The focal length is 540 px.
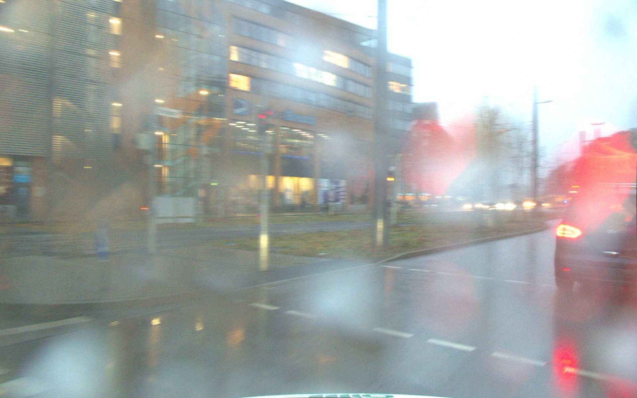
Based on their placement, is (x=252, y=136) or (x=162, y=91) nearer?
(x=252, y=136)

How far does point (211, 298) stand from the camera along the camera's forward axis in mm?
8099

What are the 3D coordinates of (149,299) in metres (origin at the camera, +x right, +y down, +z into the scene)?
(-2.44, 1.38, 7.50)

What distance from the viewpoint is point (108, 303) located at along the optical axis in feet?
25.3

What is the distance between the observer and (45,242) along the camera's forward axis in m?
7.47

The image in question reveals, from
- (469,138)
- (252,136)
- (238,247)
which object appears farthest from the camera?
(469,138)

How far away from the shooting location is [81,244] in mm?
7695

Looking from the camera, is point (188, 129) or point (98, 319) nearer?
point (98, 319)

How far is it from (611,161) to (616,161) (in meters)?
0.06

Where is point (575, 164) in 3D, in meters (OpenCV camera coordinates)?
(3.87, -0.47, 8.25)

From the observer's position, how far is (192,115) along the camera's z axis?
1376 centimetres

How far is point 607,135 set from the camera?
8026 millimetres

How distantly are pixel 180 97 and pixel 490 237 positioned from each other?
38.2 ft

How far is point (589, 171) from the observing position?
8128 millimetres

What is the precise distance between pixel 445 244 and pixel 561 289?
7597mm

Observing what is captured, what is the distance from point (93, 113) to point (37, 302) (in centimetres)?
4297

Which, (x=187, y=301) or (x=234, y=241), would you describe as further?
(x=234, y=241)

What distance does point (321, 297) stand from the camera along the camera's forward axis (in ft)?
27.3

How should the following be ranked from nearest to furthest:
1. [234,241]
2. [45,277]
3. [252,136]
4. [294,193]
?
[45,277], [252,136], [234,241], [294,193]

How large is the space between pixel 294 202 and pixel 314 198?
3927 millimetres

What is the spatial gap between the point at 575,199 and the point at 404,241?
896cm

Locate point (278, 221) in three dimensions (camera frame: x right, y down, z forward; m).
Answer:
(-2.77, 1.53, 32.94)

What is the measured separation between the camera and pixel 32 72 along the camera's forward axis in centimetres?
4308
